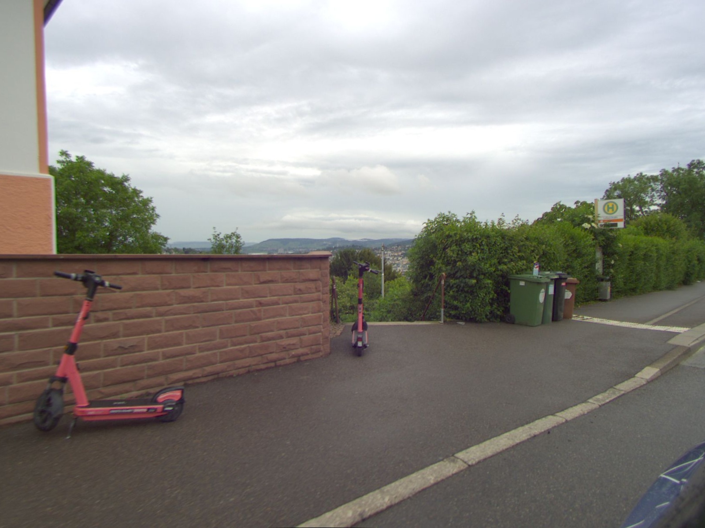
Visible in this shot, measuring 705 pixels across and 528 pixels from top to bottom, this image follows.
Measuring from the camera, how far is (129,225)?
2376cm

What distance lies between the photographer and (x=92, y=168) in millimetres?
24294

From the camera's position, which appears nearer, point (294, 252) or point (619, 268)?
point (294, 252)

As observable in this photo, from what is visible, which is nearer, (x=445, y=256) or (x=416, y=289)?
(x=445, y=256)

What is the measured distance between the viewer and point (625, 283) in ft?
54.5

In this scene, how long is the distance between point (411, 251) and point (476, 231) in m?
2.56

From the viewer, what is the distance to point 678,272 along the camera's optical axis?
79.0 ft

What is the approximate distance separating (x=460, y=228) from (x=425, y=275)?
1.94 metres

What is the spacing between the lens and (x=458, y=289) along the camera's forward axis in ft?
29.9

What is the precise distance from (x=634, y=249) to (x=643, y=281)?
1.87 meters

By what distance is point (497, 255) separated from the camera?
9.13 m

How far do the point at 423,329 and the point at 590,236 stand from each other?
8.10 meters

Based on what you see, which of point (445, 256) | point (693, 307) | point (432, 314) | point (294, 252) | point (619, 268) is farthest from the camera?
point (619, 268)

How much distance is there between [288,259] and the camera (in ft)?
18.3

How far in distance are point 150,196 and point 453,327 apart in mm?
23272

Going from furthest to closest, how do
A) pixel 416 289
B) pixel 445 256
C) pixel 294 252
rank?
1. pixel 416 289
2. pixel 445 256
3. pixel 294 252

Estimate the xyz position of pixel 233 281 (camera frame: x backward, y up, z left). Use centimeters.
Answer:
(-495, -19, 138)

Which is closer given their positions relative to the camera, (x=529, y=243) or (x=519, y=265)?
(x=519, y=265)

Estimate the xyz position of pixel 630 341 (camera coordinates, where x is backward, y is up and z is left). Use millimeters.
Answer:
(-7588, -1230, -4588)

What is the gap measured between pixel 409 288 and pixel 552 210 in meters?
47.7

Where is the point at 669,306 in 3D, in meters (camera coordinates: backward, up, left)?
(-13.55, -1.20, -9.27)

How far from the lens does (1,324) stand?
3.32 meters

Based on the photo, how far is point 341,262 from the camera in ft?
173
